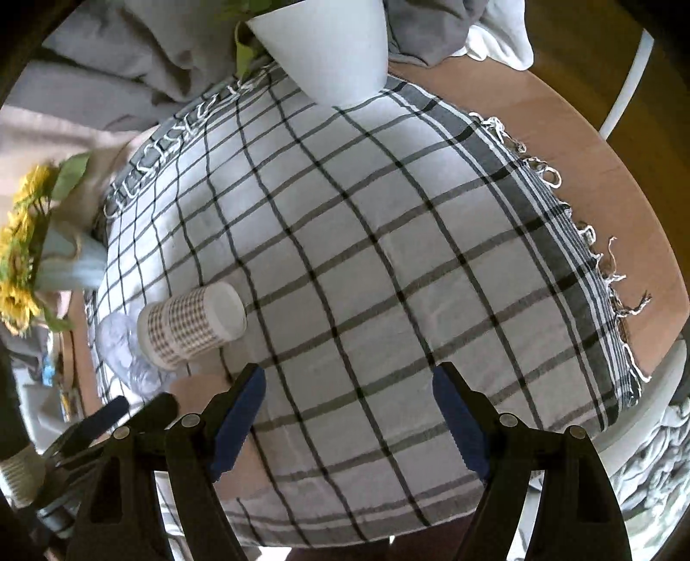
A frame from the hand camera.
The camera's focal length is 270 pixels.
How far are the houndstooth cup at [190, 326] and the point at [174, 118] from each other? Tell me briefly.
Approximately 15.3 inches.

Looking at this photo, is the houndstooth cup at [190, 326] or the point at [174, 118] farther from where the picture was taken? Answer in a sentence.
The point at [174, 118] is further.

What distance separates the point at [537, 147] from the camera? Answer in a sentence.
I'd say 7.6 inches.

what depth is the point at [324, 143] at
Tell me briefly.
Maybe 9.9 inches.

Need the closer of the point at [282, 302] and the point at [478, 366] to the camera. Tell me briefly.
Closer: the point at [478, 366]

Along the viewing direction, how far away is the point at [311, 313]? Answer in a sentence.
That's 8.7 inches.

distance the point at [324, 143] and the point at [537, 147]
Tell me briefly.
Best guess: 9.2 inches.

